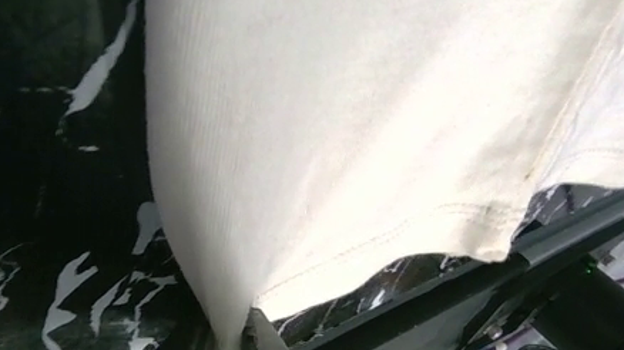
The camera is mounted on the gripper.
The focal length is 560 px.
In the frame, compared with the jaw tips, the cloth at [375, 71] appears higher.
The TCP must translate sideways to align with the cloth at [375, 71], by 31 mm to the right.
